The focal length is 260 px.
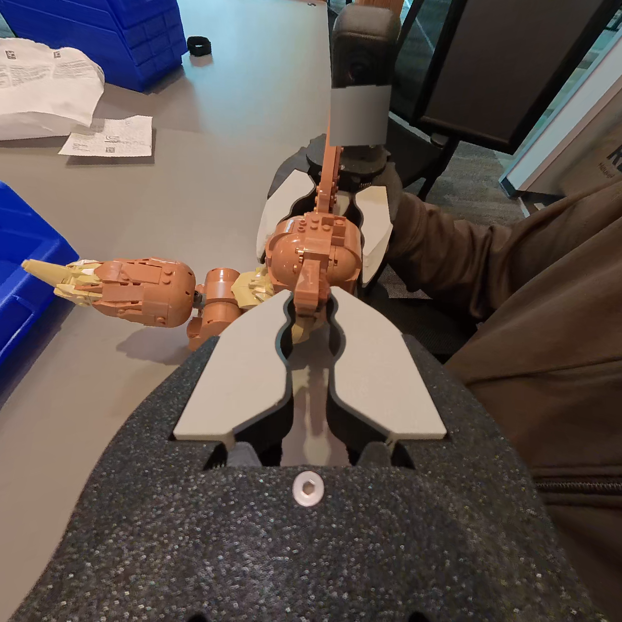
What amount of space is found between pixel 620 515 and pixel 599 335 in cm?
11.8

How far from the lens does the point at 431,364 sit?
8.2 centimetres

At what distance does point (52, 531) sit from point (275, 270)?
241 millimetres

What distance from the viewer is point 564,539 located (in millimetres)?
184

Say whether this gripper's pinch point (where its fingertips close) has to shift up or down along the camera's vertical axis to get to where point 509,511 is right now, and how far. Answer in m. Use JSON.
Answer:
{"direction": "down", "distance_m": 0.048}

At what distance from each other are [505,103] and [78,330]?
0.82 metres

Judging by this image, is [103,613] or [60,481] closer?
[103,613]

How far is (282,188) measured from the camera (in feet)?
0.71

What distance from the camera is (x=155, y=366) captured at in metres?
0.24

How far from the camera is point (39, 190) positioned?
329 millimetres

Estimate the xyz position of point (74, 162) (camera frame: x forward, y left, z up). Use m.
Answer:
(0.361, 0.327, 0.206)

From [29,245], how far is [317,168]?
0.914 feet

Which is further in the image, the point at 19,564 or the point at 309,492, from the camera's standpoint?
the point at 19,564

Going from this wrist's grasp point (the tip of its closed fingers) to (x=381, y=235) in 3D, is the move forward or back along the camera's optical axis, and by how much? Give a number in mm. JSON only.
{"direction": "forward", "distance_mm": 52}

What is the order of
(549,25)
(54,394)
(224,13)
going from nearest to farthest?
1. (54,394)
2. (549,25)
3. (224,13)

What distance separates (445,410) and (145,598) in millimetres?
68

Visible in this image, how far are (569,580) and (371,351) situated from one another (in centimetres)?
5.8

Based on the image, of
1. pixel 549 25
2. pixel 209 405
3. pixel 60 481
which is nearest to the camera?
pixel 209 405

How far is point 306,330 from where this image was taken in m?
0.19

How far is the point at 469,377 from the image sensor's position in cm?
27.9

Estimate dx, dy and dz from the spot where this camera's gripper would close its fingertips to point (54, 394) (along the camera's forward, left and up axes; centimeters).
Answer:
(8.0, 21.9, -8.1)

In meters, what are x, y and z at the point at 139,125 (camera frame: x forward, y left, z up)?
(0.393, 0.258, 0.279)

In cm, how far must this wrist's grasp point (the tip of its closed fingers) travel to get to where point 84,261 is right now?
16.5

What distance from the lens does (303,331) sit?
0.19m

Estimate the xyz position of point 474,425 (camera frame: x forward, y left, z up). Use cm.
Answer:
(6.4, -4.0, -2.8)

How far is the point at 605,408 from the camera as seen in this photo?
0.18 m

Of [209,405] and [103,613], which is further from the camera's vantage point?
[209,405]
